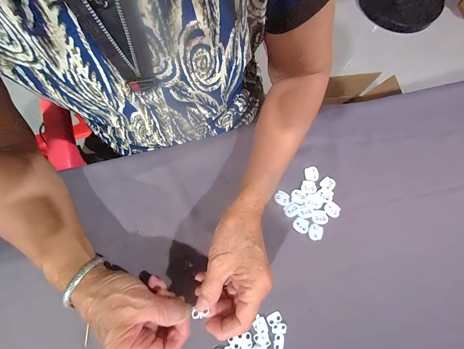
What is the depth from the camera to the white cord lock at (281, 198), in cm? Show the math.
Edges: (274, 194), (289, 202)
True size across the view ≈ 2.4 cm
Size in the image = √((289 - 274)² + (202 - 194)²) = 17 px
Focal length ≈ 200 px
Depth = focal length × true size / size in the image = 200 × 2.4 / 17 = 28.2 cm
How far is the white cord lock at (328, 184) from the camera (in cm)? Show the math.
Edges: (320, 181), (334, 187)
True size across the view ≈ 2.3 cm
Size in the image = √((334 - 320)² + (187 - 181)²) = 15 px
Depth = focal length × true size / size in the image = 200 × 2.3 / 15 = 30.7 cm
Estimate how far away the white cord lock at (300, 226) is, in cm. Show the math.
Edges: (292, 222), (308, 228)
True size across the view ≈ 2.4 cm
Size in the image = √((308 - 292)² + (228 - 222)²) = 17 px
Depth = focal length × true size / size in the image = 200 × 2.4 / 17 = 28.2 cm
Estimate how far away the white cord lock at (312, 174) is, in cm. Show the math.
Edges: (312, 166), (312, 181)
True size across the view ≈ 2.3 cm
Size in the image = 181 - 166 = 15 px
Depth = focal length × true size / size in the image = 200 × 2.3 / 15 = 30.7 cm
